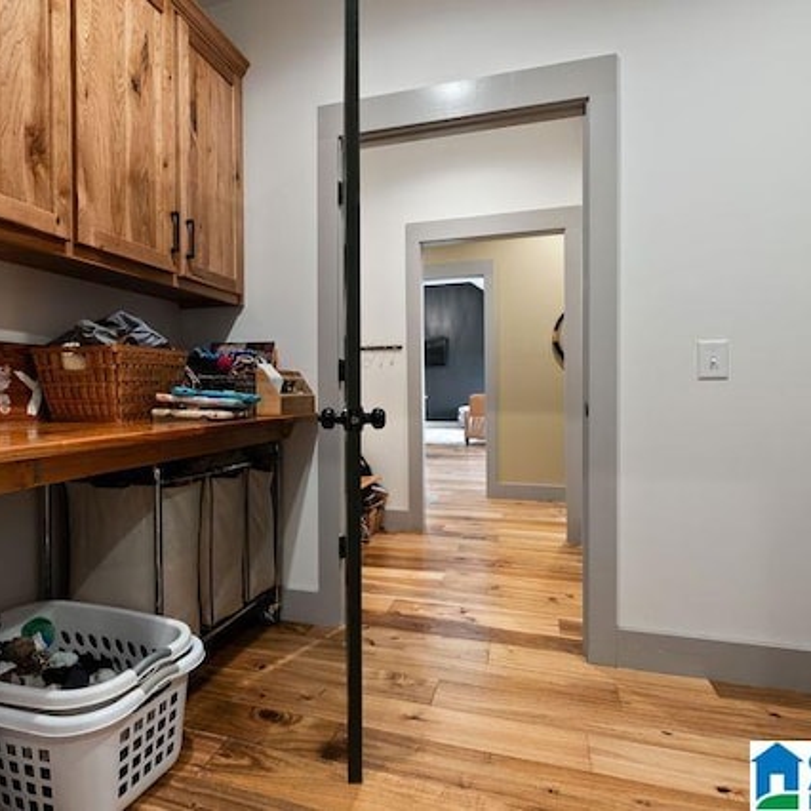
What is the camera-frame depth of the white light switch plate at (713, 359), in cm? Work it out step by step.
Edges: (713, 338), (713, 380)
Physical size parallel to the image plane ≈ 13.4 cm
Apparent size = 380 − 338 = 42 px
Focal length ≈ 570 px
Depth = focal length × physical size / apparent size = 570 × 13.4 / 42 = 181.9 cm
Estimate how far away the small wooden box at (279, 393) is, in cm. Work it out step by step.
Edges: (255, 391), (313, 391)
Physical size parallel to the image plane ≈ 20.1 cm
Apparent size = 313 − 255 = 58 px
Depth = focal length × physical size / apparent size = 570 × 20.1 / 58 = 197.5 cm
